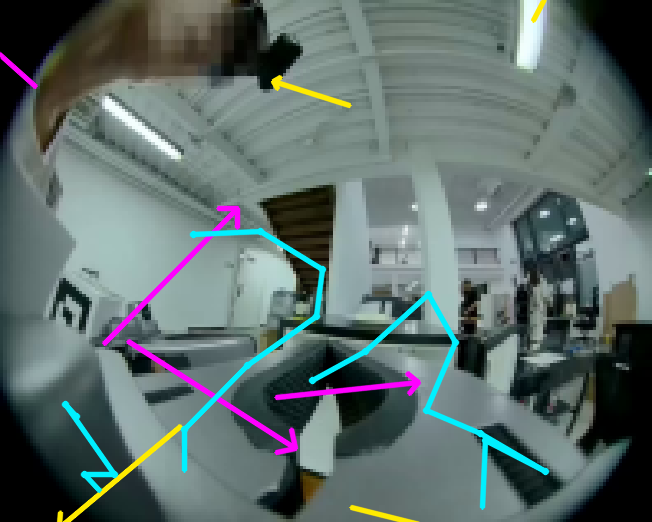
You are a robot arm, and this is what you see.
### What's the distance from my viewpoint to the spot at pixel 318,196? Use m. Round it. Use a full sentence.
The photo places the spot at pixel 318,196 at a depth of 2.1 metres.

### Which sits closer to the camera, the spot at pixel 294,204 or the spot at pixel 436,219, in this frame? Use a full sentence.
In the depth comparison of the spot at pixel 294,204 and the spot at pixel 436,219, the closer one is the spot at pixel 436,219.

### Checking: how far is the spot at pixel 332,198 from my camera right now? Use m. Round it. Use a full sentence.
The spot at pixel 332,198 appears at a camera distance of 2.1 metres.

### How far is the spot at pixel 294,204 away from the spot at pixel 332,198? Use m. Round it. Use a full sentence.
The actual distance between the spot at pixel 294,204 and the spot at pixel 332,198 is close to 0.6 metres.

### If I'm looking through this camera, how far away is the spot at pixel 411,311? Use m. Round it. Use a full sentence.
The spot at pixel 411,311 is at a depth of 1.4 metres.

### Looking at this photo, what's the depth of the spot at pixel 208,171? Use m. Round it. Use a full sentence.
The spot at pixel 208,171 is at a depth of 1.8 metres.

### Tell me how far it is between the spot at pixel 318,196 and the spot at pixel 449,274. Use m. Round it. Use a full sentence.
The distance of the spot at pixel 318,196 from the spot at pixel 449,274 is about 1.8 metres.

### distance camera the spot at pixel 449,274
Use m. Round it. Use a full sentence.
From where the picture was taken, the spot at pixel 449,274 is about 0.9 metres away.

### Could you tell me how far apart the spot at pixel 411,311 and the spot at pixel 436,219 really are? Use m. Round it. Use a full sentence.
The estimated distance from the spot at pixel 436,219 to the spot at pixel 411,311 is 0.9 metres.

